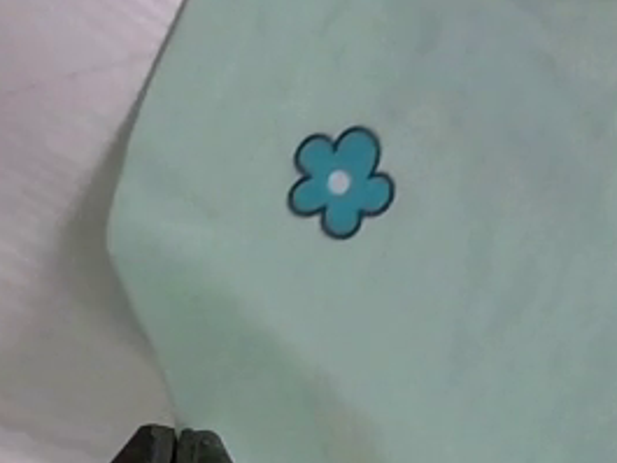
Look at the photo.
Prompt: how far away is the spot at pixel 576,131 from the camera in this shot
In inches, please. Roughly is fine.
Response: 9 in.

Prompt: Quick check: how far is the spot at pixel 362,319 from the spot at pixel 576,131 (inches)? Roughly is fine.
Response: 3 in.

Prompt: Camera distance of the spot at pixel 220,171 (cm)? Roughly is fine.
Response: 19 cm.

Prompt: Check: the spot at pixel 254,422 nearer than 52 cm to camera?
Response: Yes.

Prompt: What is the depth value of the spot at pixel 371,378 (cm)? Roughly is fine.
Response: 22 cm.

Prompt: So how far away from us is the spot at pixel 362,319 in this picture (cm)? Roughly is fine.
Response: 21 cm.

